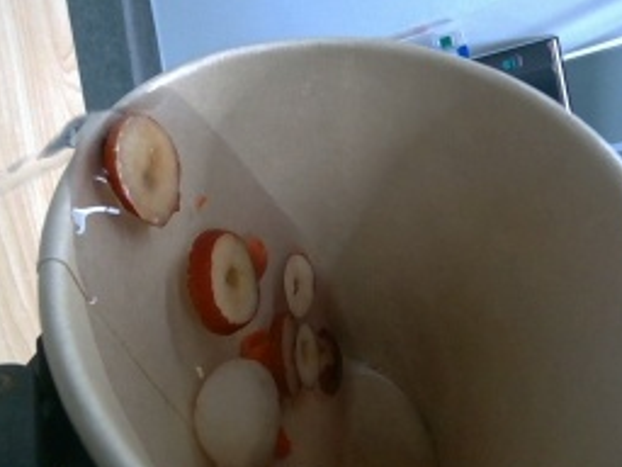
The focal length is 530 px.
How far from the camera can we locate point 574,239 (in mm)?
86

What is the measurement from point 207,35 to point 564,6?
3.293 feet

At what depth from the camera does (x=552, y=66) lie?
174.9cm

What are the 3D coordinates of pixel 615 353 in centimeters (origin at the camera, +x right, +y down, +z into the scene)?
(4.2, 1.7, 7.5)

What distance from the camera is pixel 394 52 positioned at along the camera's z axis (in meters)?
0.096

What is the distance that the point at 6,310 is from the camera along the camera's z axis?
36.0 cm

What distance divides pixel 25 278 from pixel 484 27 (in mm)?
1489

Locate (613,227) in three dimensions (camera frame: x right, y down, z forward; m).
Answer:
(0.044, -0.001, 0.080)

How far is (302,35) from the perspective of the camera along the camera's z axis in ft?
4.886

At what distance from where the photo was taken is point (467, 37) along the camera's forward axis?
1587 millimetres

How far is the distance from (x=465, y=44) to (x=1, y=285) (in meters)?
1.577

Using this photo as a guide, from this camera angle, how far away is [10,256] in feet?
1.221

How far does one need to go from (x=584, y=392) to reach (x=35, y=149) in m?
0.435

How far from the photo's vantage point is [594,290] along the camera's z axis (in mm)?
82

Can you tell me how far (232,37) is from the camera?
5.114 ft

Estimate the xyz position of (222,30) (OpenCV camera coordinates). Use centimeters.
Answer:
(-26.7, -60.4, 156.7)

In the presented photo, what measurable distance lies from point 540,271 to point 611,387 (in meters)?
0.023

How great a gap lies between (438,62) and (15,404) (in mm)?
85
